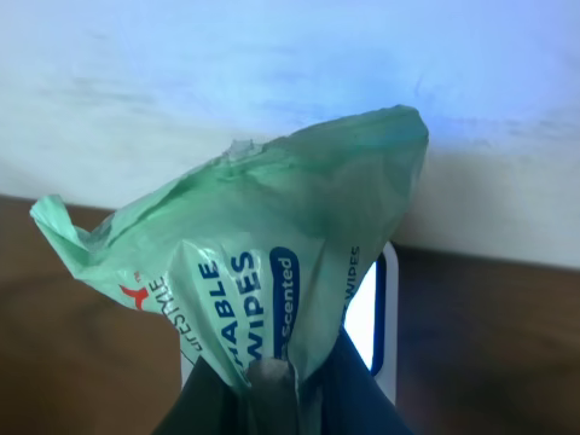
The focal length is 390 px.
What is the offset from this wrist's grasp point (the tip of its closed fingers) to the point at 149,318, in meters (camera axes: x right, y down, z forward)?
(-0.108, 0.047, 0.216)

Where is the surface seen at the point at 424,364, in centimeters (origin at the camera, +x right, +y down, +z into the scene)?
(9.7, 10.6, 28.9)

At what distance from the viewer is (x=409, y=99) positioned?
0.211 meters

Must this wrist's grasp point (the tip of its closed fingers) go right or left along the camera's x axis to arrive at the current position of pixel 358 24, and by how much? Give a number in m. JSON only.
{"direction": "right", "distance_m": 0.037}

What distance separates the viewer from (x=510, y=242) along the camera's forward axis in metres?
0.307

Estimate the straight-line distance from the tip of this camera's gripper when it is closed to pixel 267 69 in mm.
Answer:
160

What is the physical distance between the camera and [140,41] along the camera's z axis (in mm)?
204

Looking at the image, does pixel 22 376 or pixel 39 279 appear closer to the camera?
pixel 22 376

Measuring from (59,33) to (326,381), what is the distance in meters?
0.231

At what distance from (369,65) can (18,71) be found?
0.699 feet

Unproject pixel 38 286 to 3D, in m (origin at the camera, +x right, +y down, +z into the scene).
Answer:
(-0.220, 0.061, 0.327)

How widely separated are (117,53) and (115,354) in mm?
219

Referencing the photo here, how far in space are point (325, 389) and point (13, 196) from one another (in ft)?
1.424

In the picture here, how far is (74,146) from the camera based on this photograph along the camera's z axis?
29.3 centimetres

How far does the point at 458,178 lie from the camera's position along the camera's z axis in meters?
0.256

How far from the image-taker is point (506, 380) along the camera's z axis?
0.926ft

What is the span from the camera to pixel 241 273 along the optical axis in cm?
6.9

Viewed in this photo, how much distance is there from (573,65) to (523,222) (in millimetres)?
130

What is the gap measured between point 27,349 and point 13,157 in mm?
161

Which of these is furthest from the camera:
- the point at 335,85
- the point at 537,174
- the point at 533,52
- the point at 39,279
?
the point at 39,279

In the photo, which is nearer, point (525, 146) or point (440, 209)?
point (525, 146)

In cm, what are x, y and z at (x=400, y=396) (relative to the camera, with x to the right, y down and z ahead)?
(7.7, 12.5, 27.8)

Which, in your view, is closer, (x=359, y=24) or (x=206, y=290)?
(x=206, y=290)

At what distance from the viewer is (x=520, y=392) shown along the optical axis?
278mm

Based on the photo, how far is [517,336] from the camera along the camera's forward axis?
0.298 meters

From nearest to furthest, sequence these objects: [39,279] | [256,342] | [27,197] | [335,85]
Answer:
[256,342], [335,85], [39,279], [27,197]

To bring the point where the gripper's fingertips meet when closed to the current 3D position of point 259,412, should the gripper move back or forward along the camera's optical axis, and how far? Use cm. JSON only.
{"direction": "back", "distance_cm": 3.7}
